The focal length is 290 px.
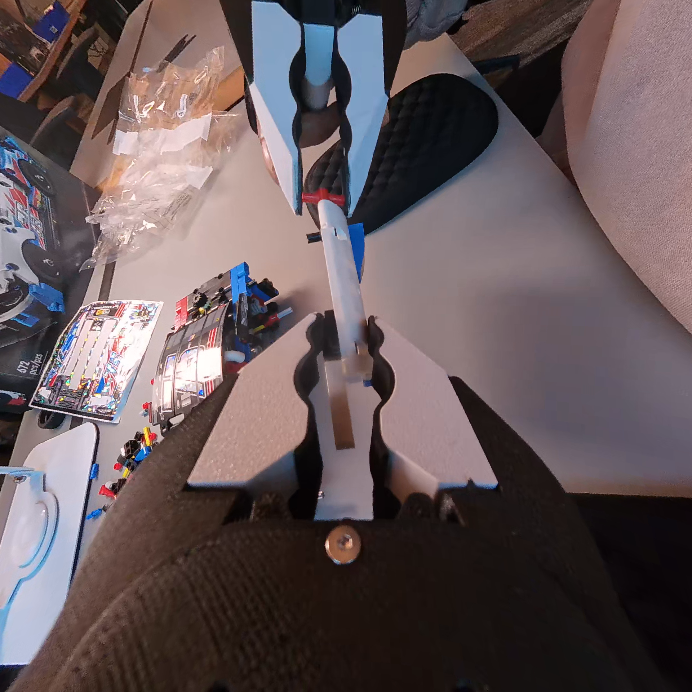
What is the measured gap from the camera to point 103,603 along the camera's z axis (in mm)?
46

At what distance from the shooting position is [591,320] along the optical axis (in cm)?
17.6

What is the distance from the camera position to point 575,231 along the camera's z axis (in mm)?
197

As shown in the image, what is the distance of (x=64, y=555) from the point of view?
305 mm

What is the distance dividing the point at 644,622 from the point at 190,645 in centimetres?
17.6

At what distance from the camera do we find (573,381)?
0.557 feet

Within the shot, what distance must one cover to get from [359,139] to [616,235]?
16.0 cm

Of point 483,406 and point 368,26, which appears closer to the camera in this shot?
point 483,406

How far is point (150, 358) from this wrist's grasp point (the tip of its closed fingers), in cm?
32.6

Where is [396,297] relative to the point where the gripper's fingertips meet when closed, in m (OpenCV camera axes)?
(0.042, -0.025, 0.088)

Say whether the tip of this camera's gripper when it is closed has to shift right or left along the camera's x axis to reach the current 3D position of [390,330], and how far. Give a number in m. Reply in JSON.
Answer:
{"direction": "right", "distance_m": 0.018}

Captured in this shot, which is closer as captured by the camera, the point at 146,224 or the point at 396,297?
the point at 396,297

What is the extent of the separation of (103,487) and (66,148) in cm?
92.5

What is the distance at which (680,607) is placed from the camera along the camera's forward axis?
0.375ft

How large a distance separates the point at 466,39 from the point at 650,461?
191.8 cm

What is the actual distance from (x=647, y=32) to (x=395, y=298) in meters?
0.18

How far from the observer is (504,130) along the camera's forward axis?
24.7 cm

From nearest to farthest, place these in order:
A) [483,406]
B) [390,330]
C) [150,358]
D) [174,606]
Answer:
1. [174,606]
2. [483,406]
3. [390,330]
4. [150,358]

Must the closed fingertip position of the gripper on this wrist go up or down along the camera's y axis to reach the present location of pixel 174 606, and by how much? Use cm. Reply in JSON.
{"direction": "down", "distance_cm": 5.3}

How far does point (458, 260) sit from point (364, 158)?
10.9 cm

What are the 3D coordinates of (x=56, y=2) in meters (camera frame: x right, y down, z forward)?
(-2.330, -2.769, 2.339)

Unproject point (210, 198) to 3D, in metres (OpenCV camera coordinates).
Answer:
(-0.202, -0.219, 0.433)

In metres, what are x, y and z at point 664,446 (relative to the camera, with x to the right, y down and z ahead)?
(0.159, 0.050, 0.145)

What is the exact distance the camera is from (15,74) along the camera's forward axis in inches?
79.78

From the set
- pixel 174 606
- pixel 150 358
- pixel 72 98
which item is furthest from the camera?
pixel 72 98

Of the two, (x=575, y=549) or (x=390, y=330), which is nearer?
(x=575, y=549)

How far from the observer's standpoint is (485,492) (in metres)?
0.06
